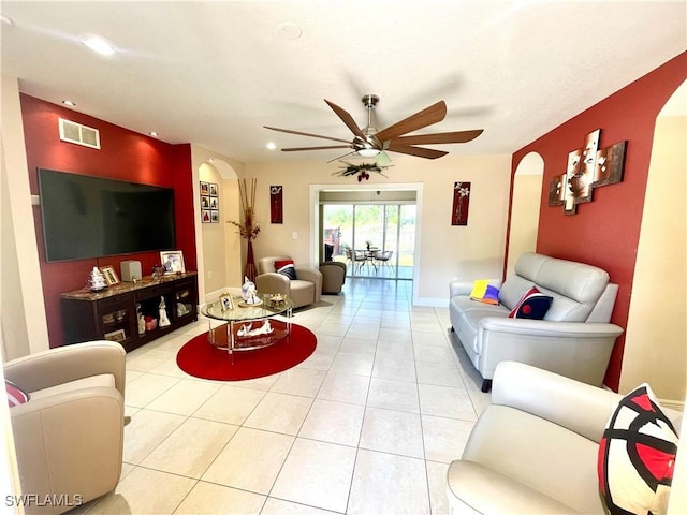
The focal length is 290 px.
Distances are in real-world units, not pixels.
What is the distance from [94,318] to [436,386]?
3.18 m

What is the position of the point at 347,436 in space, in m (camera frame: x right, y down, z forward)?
(0.02, 1.18, 1.94)

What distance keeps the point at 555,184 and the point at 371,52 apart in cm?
267

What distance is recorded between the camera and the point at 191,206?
4.27 m

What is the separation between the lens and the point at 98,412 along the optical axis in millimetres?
1366

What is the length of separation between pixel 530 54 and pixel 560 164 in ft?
5.81

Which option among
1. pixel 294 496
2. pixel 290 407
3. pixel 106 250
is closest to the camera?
pixel 294 496

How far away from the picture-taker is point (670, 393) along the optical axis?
215 centimetres

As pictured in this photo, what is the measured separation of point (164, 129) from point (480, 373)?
172 inches

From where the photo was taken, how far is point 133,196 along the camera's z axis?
3537 millimetres

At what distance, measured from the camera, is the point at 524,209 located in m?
4.37

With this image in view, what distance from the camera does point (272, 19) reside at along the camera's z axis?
165cm

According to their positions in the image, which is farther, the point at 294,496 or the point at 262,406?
the point at 262,406

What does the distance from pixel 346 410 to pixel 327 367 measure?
65cm

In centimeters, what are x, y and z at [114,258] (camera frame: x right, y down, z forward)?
(-266, 1, 342)

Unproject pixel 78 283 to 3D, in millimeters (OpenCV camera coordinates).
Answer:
(-2733, 272, 3039)

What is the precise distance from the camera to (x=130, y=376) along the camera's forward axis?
2664 mm

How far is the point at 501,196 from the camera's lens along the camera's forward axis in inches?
181

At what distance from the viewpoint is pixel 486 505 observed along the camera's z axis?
0.89 meters

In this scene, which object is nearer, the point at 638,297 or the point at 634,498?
the point at 634,498

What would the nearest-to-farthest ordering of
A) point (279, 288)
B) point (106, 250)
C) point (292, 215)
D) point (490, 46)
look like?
point (490, 46) → point (106, 250) → point (279, 288) → point (292, 215)

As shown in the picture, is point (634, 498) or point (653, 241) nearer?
point (634, 498)

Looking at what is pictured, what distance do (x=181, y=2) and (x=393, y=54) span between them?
125 centimetres
